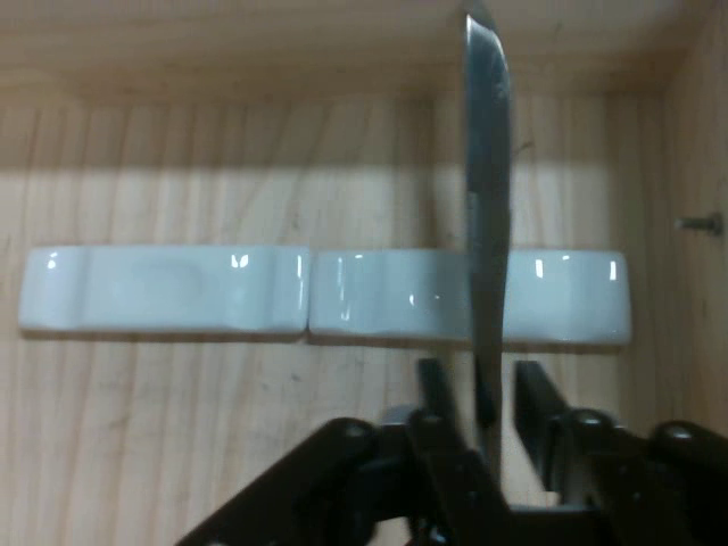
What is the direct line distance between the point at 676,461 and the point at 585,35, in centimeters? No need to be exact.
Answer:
Looks like 15 cm.
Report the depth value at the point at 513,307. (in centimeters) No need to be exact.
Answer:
24 cm.
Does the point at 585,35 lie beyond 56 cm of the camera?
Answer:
no
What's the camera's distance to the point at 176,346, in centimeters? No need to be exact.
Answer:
26 cm or so.
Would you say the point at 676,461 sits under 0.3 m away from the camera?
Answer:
yes
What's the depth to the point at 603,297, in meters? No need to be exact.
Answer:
The point at 603,297 sits about 0.24 m away.
